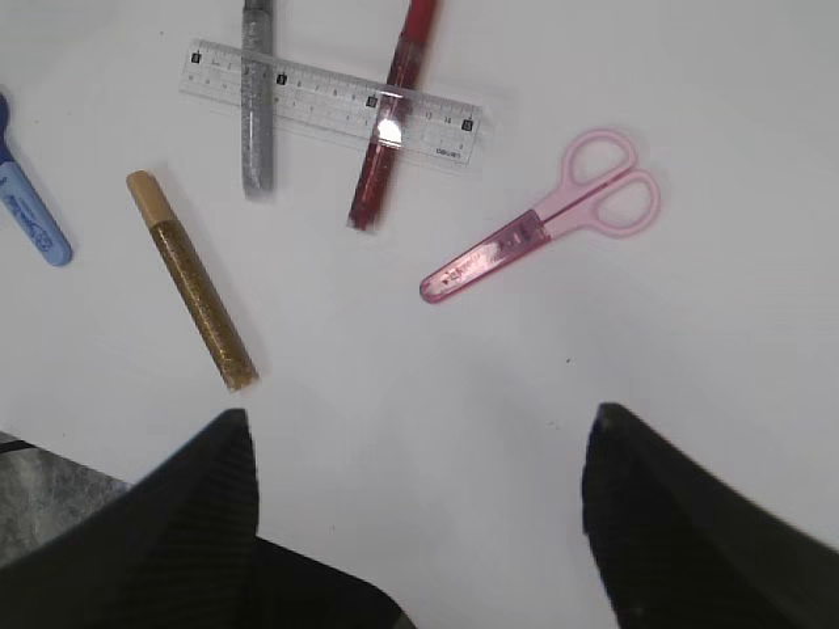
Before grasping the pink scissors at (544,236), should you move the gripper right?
Yes.
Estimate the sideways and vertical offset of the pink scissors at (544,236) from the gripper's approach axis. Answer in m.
Right by 0.065 meters, down by 0.031 meters.
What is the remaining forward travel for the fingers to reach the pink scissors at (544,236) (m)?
0.191 meters.
